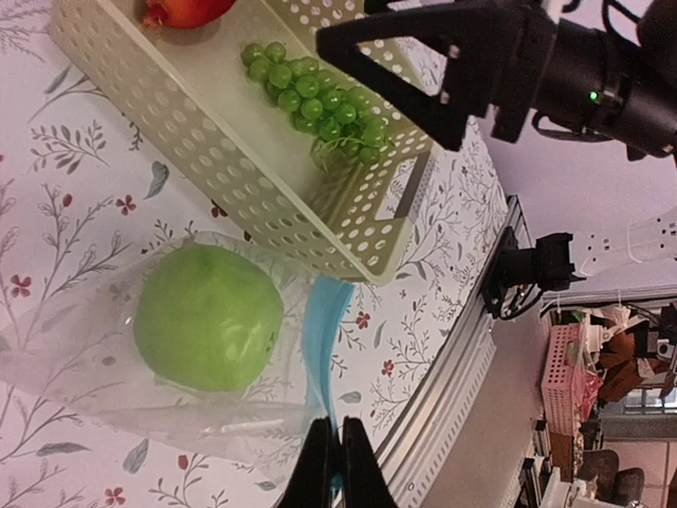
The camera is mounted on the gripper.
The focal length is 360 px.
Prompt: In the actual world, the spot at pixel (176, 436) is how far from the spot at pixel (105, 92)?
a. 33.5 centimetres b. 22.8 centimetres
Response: b

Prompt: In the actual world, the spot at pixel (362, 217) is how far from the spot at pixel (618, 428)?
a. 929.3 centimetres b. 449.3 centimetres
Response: b

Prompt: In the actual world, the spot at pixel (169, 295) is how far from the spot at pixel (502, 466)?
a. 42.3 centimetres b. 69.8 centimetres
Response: b

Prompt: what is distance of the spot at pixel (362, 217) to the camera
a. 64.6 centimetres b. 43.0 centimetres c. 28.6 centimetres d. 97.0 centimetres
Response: c

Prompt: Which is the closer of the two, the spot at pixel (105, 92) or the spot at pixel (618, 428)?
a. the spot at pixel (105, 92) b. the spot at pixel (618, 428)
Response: a

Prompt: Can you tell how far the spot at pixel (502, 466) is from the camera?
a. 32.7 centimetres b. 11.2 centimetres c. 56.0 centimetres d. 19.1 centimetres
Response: c

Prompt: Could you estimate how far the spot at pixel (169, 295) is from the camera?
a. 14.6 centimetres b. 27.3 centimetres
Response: a

